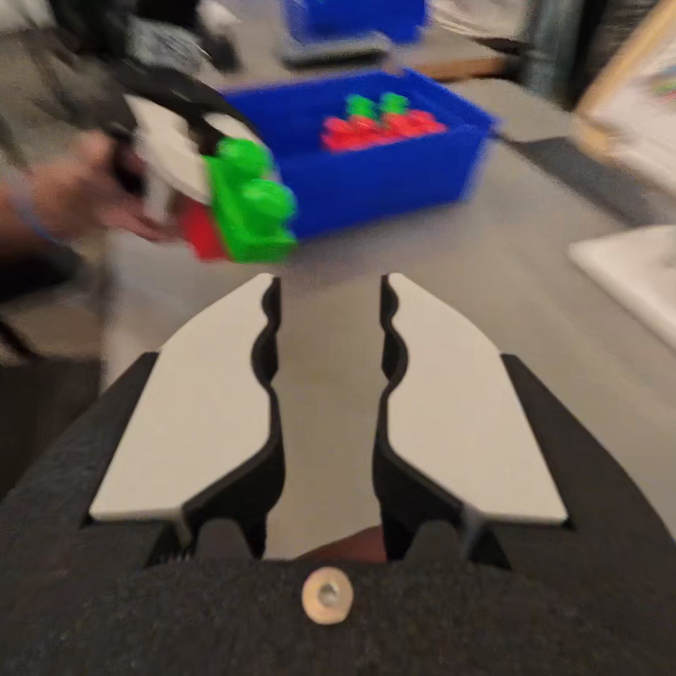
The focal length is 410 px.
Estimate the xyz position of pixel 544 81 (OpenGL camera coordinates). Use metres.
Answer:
(0.650, 0.811, -1.252)

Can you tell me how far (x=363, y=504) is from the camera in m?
0.287

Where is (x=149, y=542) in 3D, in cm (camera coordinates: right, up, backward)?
(-2.6, -2.8, -6.0)

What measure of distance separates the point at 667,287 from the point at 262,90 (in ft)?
1.694

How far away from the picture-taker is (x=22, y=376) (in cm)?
40.5

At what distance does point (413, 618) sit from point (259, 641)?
1.8 centimetres

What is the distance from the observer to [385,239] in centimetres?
47.7

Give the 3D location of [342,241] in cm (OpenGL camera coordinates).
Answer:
(0.5, 11.4, -47.4)

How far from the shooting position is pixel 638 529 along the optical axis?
63mm

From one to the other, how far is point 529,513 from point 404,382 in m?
0.032

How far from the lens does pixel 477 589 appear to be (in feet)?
0.172

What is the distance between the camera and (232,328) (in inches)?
3.95

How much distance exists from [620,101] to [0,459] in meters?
0.611

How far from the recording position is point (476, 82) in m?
0.814

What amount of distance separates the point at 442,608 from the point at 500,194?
57.8cm

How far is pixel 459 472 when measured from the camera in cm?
7.0

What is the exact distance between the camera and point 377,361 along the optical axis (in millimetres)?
364
